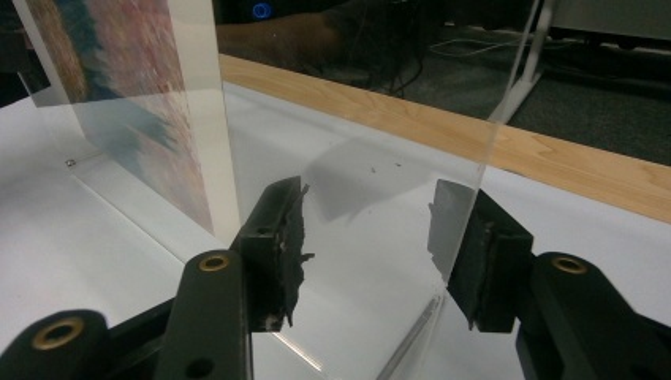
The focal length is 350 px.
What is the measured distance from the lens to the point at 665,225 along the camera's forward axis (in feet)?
0.680

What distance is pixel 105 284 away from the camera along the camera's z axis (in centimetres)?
22.1

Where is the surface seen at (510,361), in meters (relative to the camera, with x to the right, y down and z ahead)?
(0.084, 0.083, 0.164)

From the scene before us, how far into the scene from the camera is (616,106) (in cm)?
130.3

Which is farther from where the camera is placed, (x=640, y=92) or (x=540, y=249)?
(x=640, y=92)

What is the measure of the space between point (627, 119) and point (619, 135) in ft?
0.371

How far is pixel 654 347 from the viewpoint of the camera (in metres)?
0.050

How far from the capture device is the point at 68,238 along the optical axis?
0.833 ft

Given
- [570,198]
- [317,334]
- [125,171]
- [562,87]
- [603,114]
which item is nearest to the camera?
[317,334]

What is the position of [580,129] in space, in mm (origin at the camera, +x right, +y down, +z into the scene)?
(884, -218, 1232)

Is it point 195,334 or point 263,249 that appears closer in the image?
point 195,334

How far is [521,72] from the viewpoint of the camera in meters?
1.517

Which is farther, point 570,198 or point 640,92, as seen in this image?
point 640,92

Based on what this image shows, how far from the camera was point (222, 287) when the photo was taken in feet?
0.206

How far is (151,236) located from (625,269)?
0.300 meters

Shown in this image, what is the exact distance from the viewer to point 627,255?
0.196 m

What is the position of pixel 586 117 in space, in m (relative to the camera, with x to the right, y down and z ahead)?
(0.936, -0.267, 1.271)

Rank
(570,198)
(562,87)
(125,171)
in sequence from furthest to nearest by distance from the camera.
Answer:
1. (562,87)
2. (125,171)
3. (570,198)

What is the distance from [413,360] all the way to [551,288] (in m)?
0.127

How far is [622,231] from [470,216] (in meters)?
0.193

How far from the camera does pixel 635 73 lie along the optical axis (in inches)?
55.64

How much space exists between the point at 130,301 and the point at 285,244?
0.596 feet

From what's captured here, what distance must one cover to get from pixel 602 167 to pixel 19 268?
1.447ft
